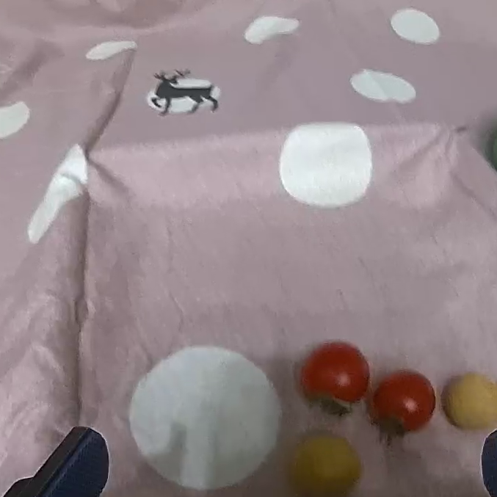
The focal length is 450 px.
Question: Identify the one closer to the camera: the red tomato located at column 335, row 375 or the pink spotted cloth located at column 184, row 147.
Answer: red tomato

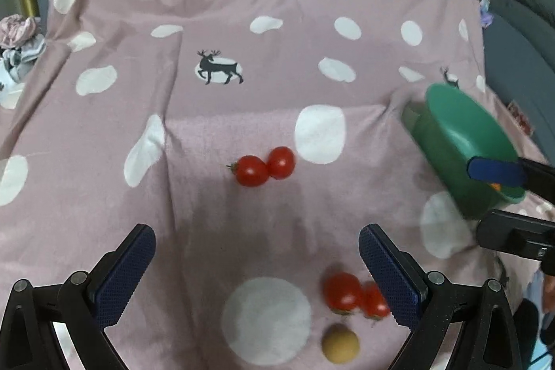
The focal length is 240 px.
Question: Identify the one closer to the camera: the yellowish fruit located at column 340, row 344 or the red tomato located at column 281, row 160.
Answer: yellowish fruit

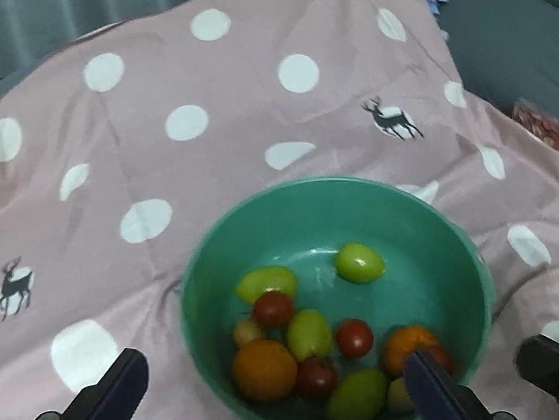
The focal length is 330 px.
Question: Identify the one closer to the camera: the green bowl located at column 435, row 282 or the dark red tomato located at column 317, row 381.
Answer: dark red tomato

